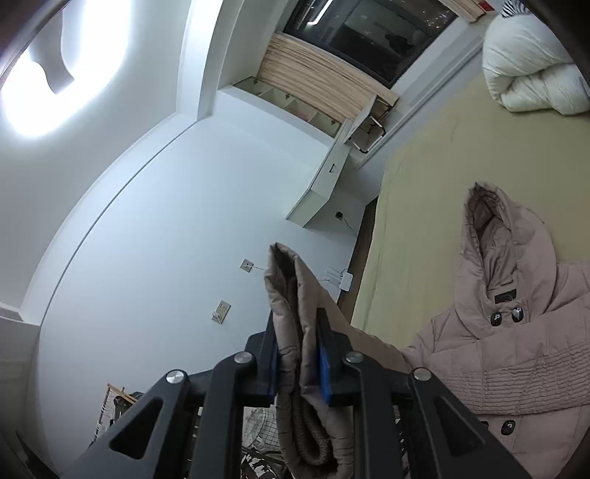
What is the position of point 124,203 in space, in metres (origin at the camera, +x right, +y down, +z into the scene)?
(-1.550, -0.472, 1.586)

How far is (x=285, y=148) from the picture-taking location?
226.8 cm

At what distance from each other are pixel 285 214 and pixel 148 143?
1720 mm

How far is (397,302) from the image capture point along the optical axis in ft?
2.040

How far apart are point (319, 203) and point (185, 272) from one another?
1.210 meters

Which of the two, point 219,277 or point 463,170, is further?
point 219,277

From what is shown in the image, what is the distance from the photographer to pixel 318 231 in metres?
2.234

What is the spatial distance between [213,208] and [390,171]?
1.467 meters

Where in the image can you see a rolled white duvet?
(531,66)

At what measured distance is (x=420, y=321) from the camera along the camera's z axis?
1.635 ft

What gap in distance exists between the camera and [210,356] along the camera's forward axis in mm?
1503

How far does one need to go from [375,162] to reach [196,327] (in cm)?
224.4

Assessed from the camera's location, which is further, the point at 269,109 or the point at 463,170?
the point at 269,109

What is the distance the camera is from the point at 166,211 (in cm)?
172.8

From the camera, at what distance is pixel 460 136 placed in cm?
64.6

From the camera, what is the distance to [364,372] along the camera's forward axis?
0.064 metres

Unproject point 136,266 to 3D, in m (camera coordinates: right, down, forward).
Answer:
(-1.276, 0.088, 1.502)

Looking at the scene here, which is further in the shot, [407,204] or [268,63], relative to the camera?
[268,63]
